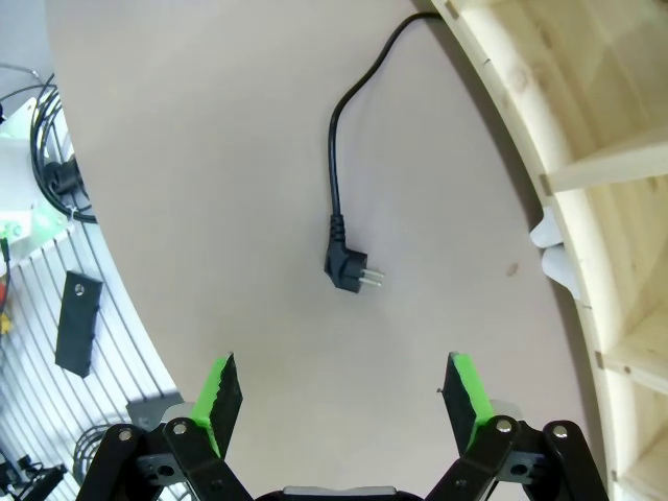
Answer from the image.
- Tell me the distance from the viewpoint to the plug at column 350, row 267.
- about 315 millimetres
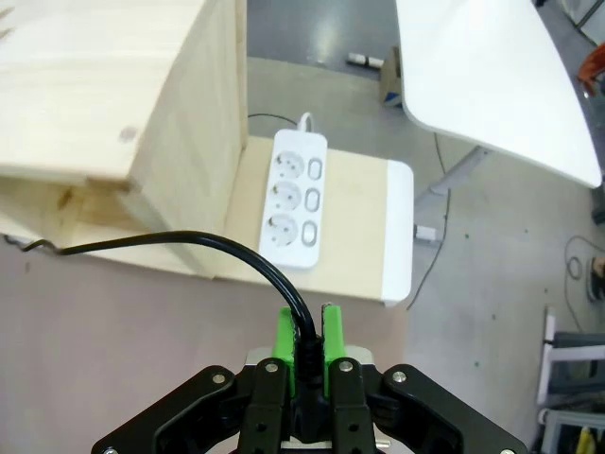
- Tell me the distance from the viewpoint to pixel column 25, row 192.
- about 263 millimetres
